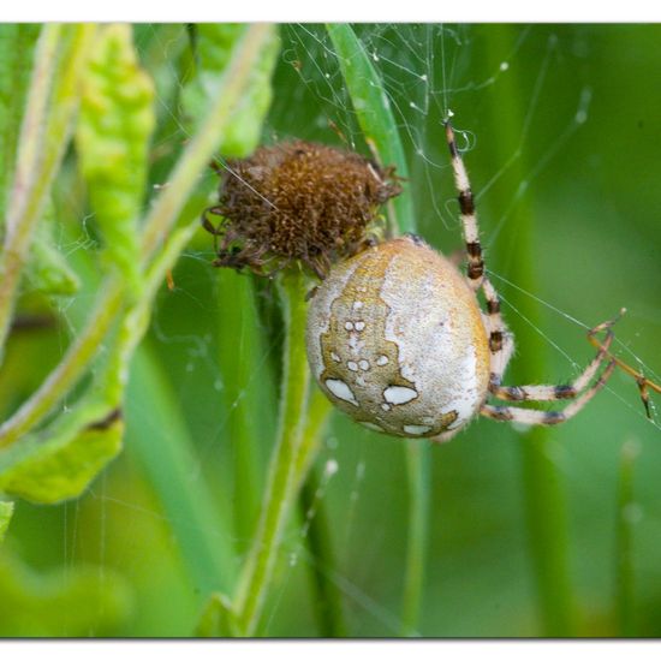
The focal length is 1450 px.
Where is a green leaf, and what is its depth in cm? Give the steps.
Location: (117, 142)
Edges: (112, 24), (134, 291)
Size in the image = √((134 − 112)² + (291 − 24)²) = 268 px
True size ≈ 1.8 cm
Depth = focal length × true size / size in the image = 1450 × 1.8 / 268 = 9.7 cm
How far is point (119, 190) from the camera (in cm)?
9.9
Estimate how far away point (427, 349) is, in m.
0.136
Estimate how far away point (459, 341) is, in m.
0.138
